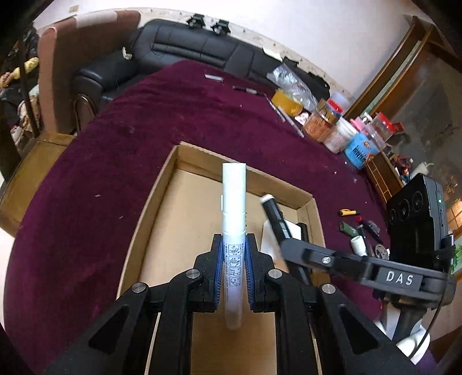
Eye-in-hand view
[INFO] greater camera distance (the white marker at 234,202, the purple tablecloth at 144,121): The purple tablecloth
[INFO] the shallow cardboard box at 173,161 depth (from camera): 19 cm
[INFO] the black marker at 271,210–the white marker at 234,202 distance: 6 cm
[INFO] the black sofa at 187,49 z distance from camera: 94 cm
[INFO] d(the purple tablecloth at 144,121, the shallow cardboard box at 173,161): 11 cm
